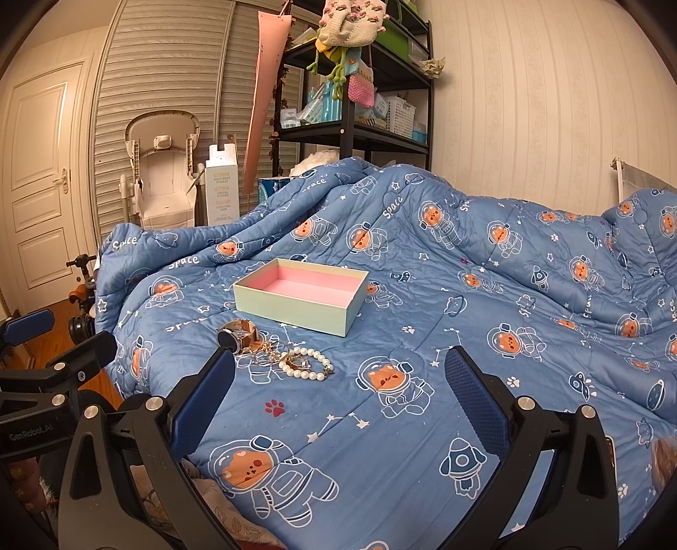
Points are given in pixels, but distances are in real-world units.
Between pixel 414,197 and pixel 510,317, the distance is 382 millimetres.
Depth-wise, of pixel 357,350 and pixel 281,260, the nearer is pixel 357,350.
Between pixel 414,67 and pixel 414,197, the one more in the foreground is pixel 414,197.
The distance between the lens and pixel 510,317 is 395 millimetres.
